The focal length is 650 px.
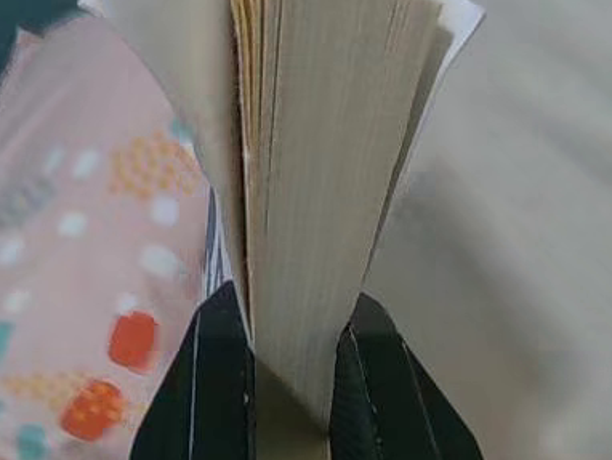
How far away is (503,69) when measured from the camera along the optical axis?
1.292 ft

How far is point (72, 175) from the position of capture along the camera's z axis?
435mm

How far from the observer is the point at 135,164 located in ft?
1.409

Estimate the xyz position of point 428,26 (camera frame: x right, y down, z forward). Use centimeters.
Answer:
(1.5, -2.5, 8.2)

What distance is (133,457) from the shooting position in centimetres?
7.1

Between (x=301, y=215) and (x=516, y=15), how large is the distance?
1.238ft

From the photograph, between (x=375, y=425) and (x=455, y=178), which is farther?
(x=455, y=178)

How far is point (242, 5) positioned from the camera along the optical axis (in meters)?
0.081

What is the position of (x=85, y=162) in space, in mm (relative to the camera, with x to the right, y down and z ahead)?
(-153, -46, 439)

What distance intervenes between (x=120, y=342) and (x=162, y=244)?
67mm

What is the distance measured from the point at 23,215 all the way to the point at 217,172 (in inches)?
15.19

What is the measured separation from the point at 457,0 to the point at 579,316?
21.7cm

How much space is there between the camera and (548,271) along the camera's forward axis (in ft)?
0.983

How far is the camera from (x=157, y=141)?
442 millimetres

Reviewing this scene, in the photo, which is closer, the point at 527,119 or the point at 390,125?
the point at 390,125

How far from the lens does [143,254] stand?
38.3 centimetres

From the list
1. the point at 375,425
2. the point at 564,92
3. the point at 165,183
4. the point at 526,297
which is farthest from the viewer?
the point at 165,183

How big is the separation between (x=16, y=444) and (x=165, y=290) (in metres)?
0.113

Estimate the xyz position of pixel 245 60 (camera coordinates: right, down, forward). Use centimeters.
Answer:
(-0.7, -2.1, 7.9)

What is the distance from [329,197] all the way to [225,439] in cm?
3.2

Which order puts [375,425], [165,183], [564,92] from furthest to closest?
[165,183] → [564,92] → [375,425]

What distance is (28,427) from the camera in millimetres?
323

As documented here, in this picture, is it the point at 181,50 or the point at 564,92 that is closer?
the point at 181,50
